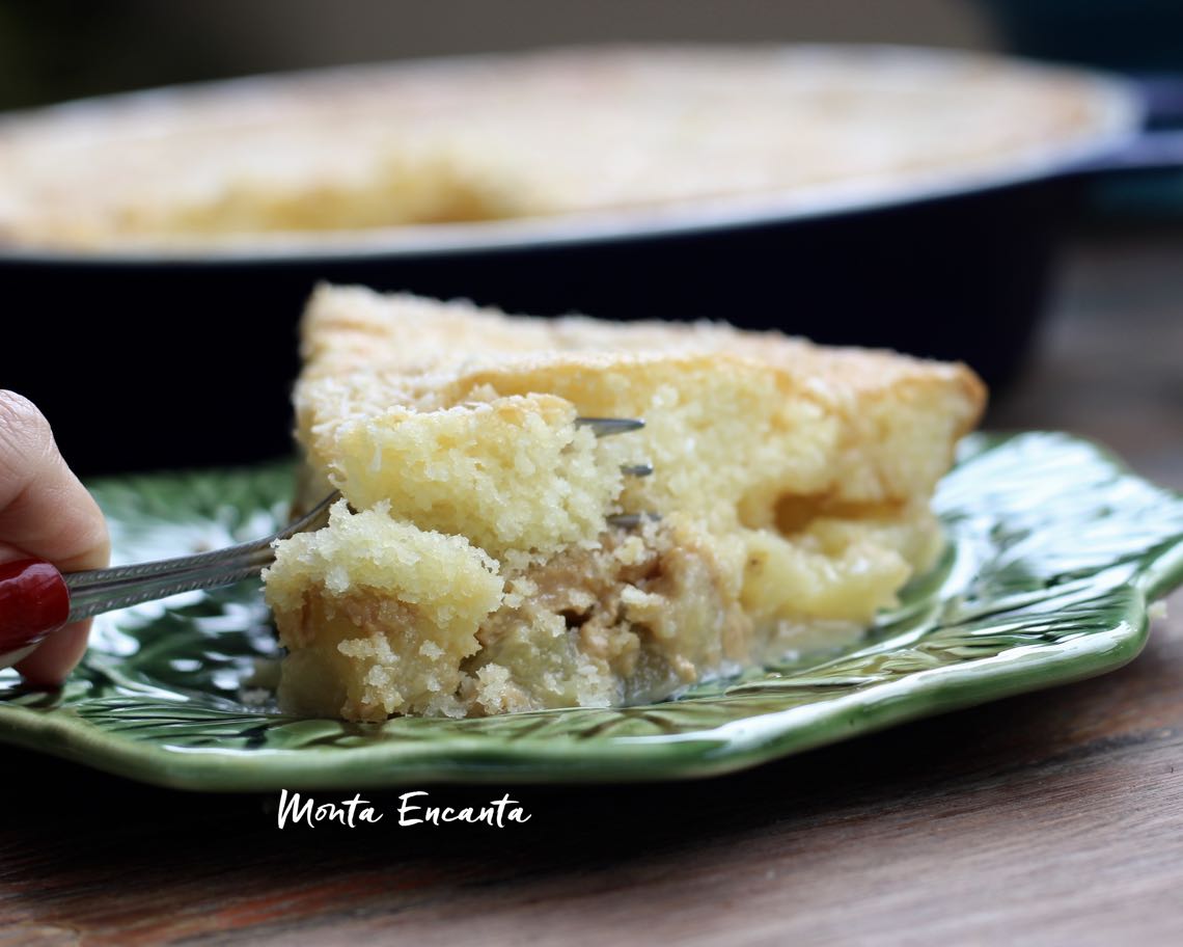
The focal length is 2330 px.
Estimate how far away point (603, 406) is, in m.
0.396
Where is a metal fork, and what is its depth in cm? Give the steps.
Position in the image: (247, 556)
Opposite edges: (73, 602), (640, 428)
Apparent size = √((640 - 73)² + (602 - 428)²) = 593 px
Real size ≈ 9.5 cm
Depth = focal length × real size / apparent size = 2330 × 9.5 / 593 = 37.3 cm
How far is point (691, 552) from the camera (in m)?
0.394
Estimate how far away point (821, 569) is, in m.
0.417
